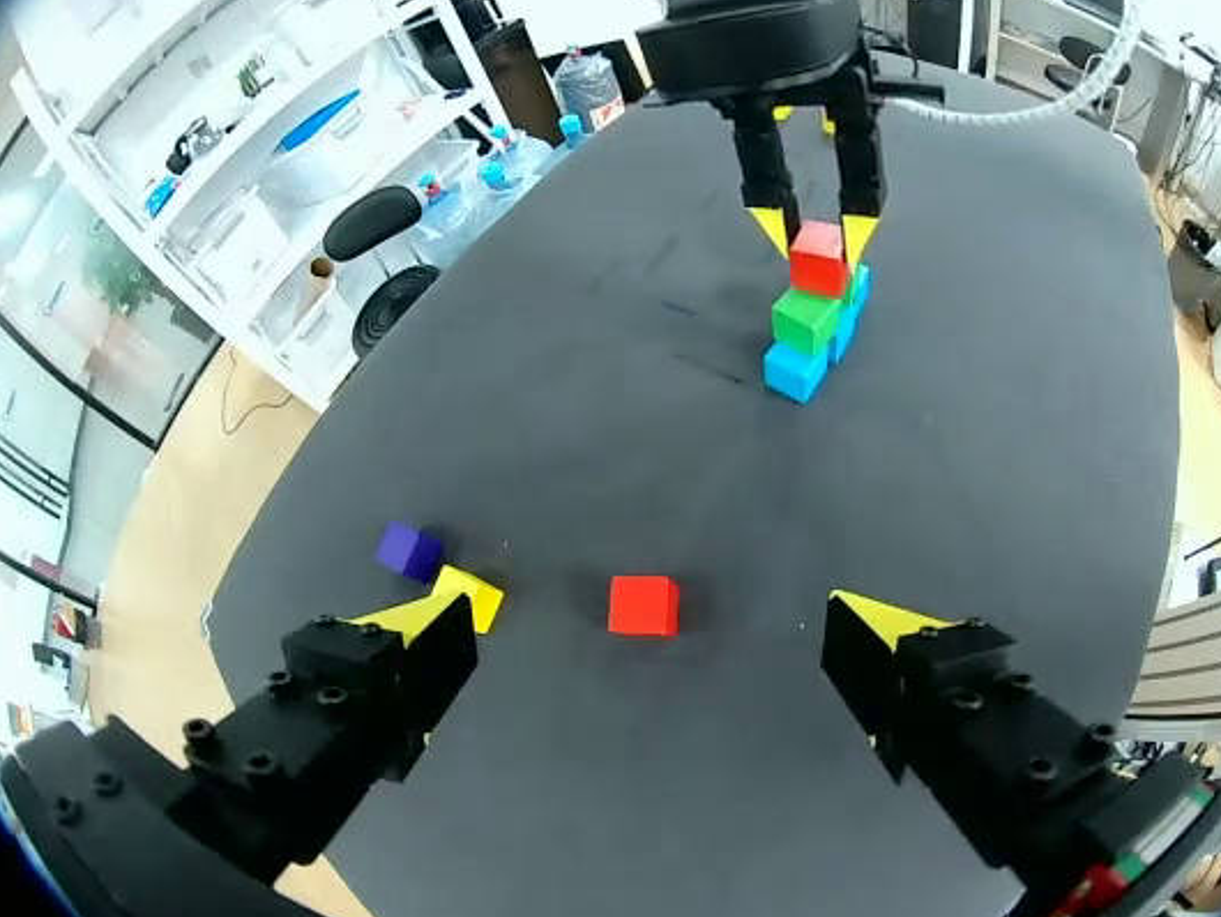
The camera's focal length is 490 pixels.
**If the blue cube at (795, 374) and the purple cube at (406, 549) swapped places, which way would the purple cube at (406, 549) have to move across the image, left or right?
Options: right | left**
right

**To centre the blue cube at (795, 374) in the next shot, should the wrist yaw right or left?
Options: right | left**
right

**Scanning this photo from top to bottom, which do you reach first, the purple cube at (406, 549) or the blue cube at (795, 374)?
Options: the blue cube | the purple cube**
the blue cube

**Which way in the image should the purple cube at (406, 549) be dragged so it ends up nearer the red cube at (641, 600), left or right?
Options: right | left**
right

